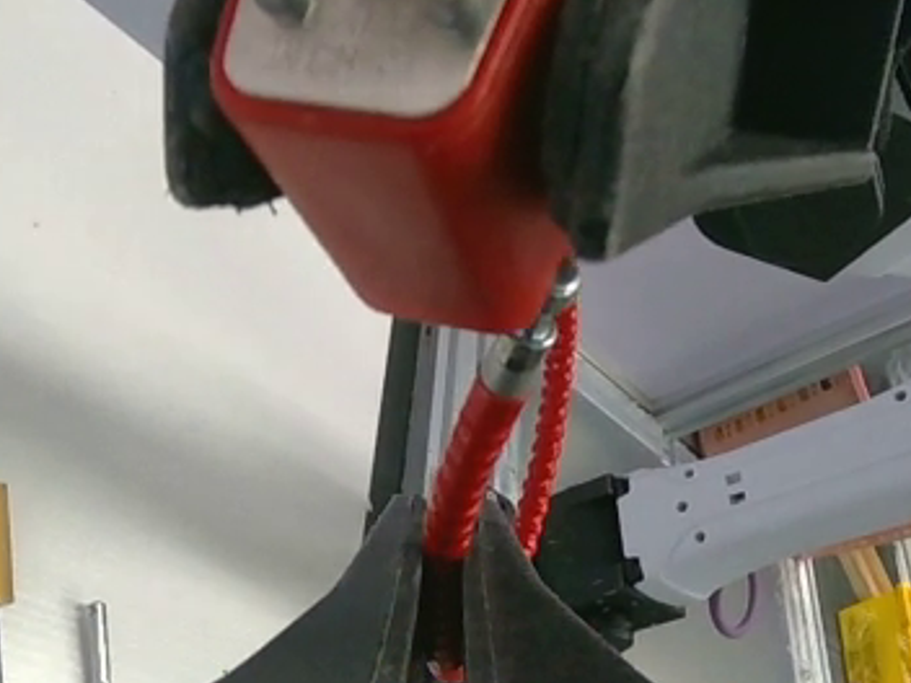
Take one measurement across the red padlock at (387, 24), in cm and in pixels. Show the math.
True size ~ 1.9 cm
Opposite edges: (228, 10), (550, 40)
Size in pixels = sqrt((550 - 228)**2 + (40 - 10)**2) = 323 px
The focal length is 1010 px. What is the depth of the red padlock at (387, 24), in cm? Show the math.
Depth = focal length * true size / size in pixels = 1010 * 1.9 / 323 = 5.9 cm
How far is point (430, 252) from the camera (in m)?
0.067
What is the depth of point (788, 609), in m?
1.006
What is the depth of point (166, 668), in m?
0.463
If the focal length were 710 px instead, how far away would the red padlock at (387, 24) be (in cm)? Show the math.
Depth = focal length * true size / size in pixels = 710 * 1.9 / 323 = 4.2 cm
